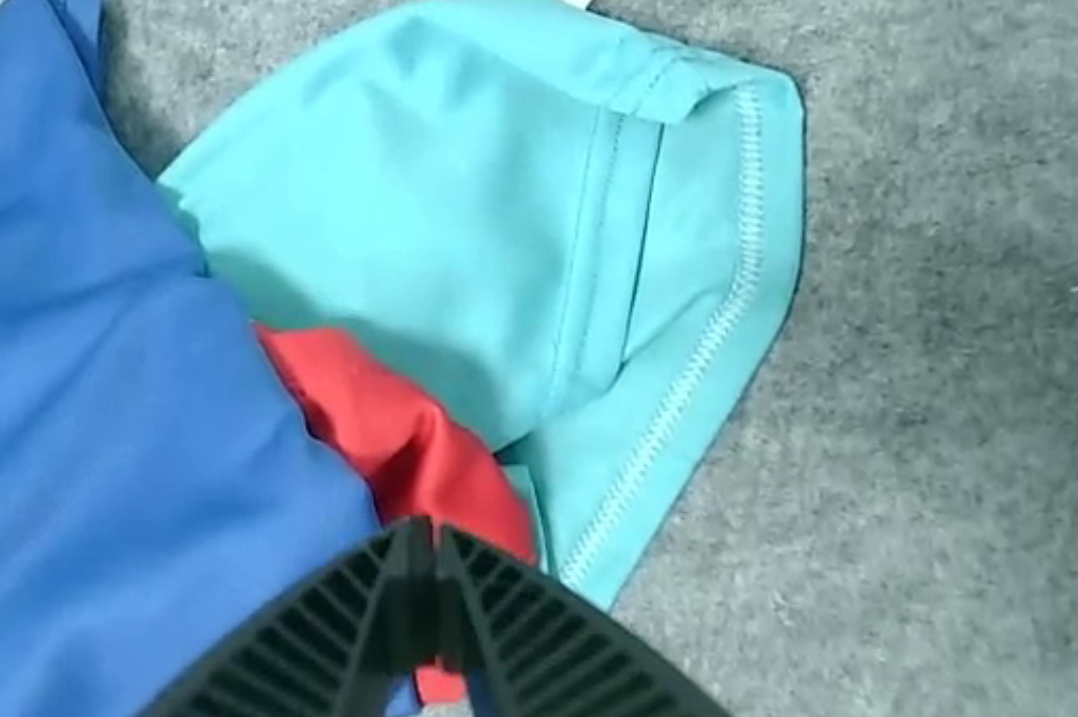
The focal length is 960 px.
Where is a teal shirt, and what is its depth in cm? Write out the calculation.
Pixel: (476, 232)
Edges: (339, 35), (743, 388)
Span in pixels = sqrt((743 - 339)^2 + (388 - 35)^2) = 536 px
Real span ≈ 13.2 cm
Depth = focal length * real span / span in pixels = 960 * 13.2 / 536 = 23.6 cm
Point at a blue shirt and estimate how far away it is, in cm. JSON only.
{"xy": [9, 423], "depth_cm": 21.7}
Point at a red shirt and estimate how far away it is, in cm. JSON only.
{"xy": [400, 455], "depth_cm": 20.9}
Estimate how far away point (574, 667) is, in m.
0.10
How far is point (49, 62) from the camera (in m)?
0.25
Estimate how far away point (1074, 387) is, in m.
0.23
